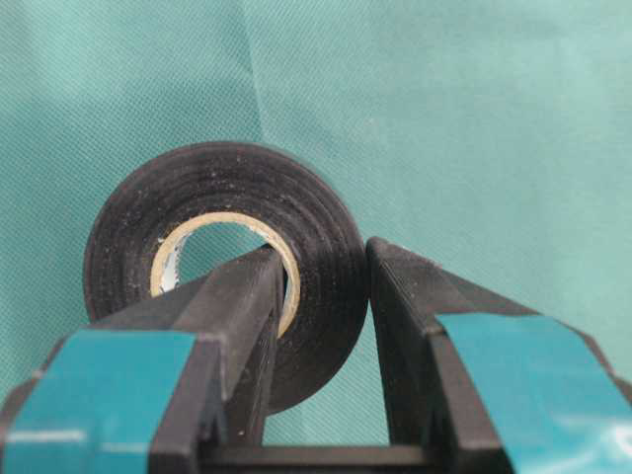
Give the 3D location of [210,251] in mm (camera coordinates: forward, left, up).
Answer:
(213, 32, -6)

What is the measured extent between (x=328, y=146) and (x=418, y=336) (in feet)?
0.444

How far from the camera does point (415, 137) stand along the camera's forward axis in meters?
0.222

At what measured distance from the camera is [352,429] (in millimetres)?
215

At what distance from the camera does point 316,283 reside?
0.146 meters

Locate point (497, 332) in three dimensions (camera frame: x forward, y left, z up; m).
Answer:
(0.089, -0.027, -0.014)

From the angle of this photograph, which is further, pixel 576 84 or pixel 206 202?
pixel 576 84

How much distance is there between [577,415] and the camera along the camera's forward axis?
2.73 inches

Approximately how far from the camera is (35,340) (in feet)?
0.700

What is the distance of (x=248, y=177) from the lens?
143 millimetres

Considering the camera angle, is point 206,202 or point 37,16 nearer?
point 206,202

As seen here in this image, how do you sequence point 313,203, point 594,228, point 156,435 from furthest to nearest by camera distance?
1. point 594,228
2. point 313,203
3. point 156,435

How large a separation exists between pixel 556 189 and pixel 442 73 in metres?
0.057

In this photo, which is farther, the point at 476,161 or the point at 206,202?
the point at 476,161

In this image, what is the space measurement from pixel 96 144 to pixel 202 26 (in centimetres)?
5.6

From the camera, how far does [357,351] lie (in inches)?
8.52

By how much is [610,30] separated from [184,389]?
0.216 m

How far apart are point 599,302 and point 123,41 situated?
19.1 centimetres

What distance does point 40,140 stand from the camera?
8.62 inches

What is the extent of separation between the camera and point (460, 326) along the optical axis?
0.302 ft

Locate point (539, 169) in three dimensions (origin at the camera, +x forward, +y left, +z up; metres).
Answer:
(0.222, -0.083, 0.023)

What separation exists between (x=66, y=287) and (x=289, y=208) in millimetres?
109

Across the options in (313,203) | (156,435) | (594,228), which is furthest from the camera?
(594,228)
